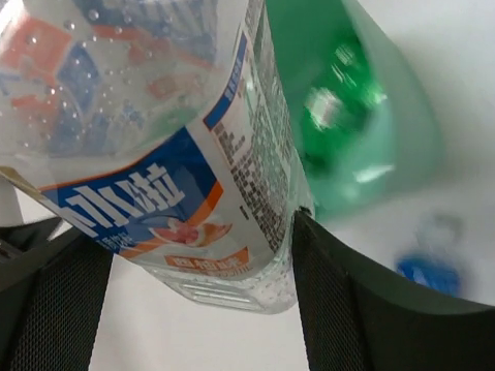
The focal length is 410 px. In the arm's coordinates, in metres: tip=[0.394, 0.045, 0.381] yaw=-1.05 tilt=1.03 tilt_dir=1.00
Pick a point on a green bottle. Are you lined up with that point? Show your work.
Green bottle: pixel (321, 121)
Going straight down, the gripper lands at: (415, 182)
Offset right in the image ≈ -0.080 m
Offset up in the image ≈ 0.063 m
Image right, in the arm's axes = (cos(yaw), sin(yaw)) = (cos(-1.05), sin(-1.05)) = (0.498, -0.867)
Image up, in the arm's axes = (-sin(yaw), cos(yaw)) = (0.867, 0.498)
Move = offset right × image right + offset up × image up = -0.080 × (0.498, -0.867) + 0.063 × (0.867, 0.498) = (0.015, 0.101) m
Goal = tip + move = (0.394, 0.045) + (0.015, 0.101) = (0.409, 0.146) m
Length of the move = √(0.015² + 0.101²) = 0.102 m
Lined up (within 0.02 m)? 0.102 ≥ 0.02, so no
